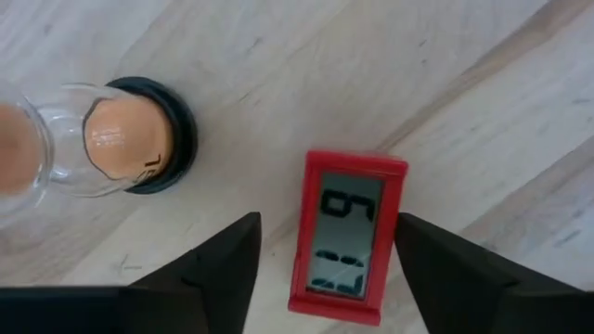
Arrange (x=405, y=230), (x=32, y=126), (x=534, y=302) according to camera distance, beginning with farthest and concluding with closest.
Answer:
1. (x=405, y=230)
2. (x=32, y=126)
3. (x=534, y=302)

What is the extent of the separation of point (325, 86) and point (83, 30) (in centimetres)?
9.5

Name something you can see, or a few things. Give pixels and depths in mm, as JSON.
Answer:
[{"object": "hourglass", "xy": [102, 139], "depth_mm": 90}]

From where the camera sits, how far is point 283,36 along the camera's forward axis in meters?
0.109

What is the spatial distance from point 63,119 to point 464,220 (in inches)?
5.40

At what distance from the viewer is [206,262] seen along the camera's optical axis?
0.226ft

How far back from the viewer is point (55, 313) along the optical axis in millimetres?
37

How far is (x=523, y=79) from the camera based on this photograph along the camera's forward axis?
0.344 feet

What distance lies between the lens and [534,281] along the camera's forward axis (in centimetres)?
6.0

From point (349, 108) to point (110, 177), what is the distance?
83 mm

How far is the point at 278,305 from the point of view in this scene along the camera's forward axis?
0.408 ft

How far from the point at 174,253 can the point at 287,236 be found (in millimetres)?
48

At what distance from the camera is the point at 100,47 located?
11.4cm

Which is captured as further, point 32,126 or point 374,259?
point 374,259

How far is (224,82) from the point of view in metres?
0.113

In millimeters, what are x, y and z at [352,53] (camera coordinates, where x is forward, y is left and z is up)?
(108, -19, 42)

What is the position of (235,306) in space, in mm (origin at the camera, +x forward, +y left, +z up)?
(79, 17, -36)
